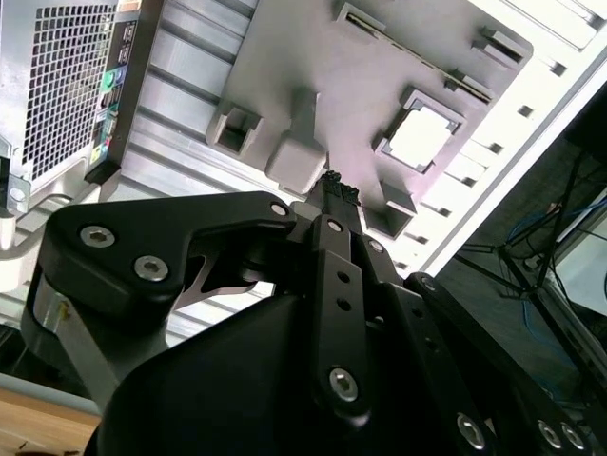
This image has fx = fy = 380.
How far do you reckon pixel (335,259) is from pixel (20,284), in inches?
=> 10.2in
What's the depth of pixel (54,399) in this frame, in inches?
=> 33.4in
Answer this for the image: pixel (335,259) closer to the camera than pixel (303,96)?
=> yes
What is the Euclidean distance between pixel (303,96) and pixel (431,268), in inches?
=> 9.7in
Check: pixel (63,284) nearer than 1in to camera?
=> no
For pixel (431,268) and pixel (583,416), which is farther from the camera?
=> pixel (583,416)
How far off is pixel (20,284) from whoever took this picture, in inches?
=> 10.1in
